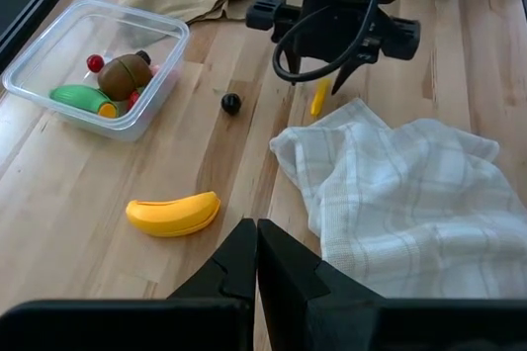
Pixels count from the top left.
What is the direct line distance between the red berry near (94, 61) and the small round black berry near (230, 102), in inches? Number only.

7.6

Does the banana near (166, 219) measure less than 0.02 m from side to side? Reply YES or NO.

NO

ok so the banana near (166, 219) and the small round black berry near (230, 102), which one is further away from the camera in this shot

small round black berry

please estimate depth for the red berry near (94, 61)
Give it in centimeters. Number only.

42.4

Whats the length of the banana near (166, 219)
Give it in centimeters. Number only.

8.9

